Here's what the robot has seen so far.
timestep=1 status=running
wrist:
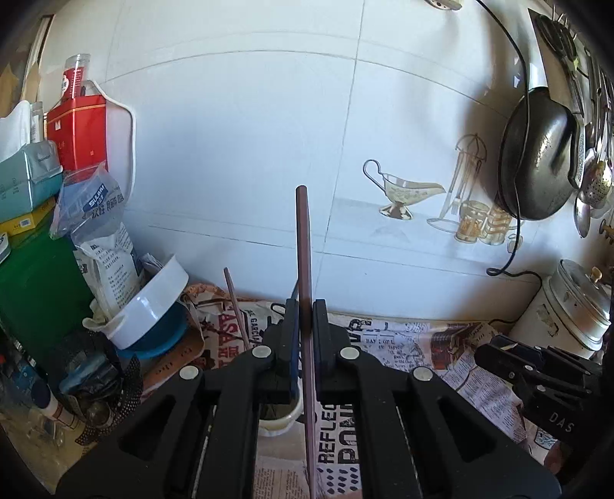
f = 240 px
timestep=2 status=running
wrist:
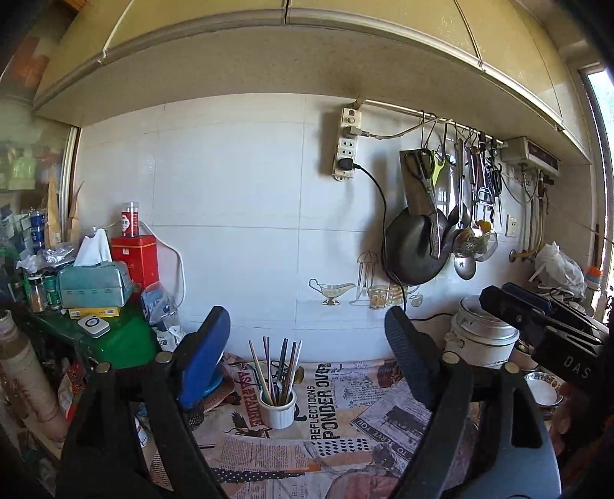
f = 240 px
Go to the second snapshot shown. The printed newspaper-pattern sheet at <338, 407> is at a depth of 54 centimetres.
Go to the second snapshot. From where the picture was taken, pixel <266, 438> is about 42 centimetres away.
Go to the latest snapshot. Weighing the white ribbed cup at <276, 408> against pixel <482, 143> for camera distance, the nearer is the white ribbed cup at <276, 408>.
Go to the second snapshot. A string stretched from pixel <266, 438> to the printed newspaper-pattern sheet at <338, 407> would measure 22 centimetres.
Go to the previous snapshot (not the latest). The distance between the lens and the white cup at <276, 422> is 21 centimetres.
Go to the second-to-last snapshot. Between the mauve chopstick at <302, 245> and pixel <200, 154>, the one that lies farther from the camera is pixel <200, 154>.
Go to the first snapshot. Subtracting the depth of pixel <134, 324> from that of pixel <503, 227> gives 9 centimetres.
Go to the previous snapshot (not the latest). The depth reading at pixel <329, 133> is 28 centimetres.
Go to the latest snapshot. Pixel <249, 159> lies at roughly 59 centimetres from the camera.
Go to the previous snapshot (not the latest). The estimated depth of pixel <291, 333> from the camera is 9 centimetres.
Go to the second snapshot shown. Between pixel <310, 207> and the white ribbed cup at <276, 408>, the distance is 51 centimetres.
